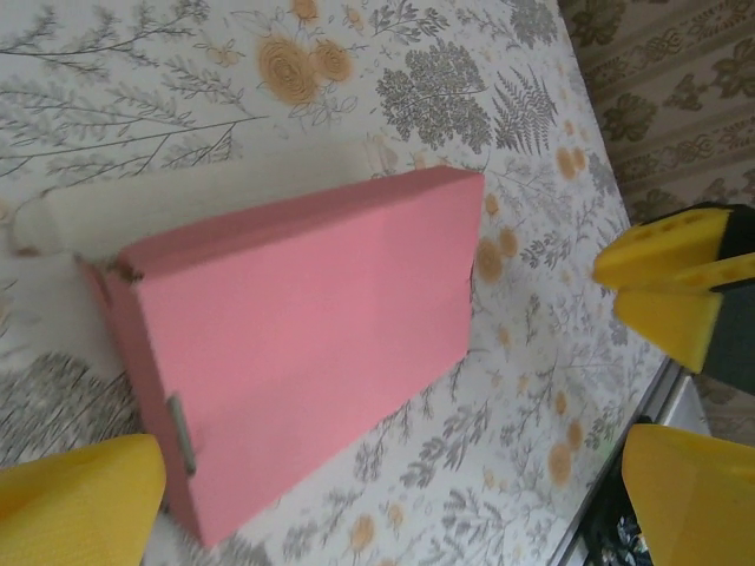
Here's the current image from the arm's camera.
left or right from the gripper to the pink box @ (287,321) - left
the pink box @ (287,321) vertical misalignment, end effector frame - down: 2.4 cm
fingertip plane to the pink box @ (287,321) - 9.3 cm
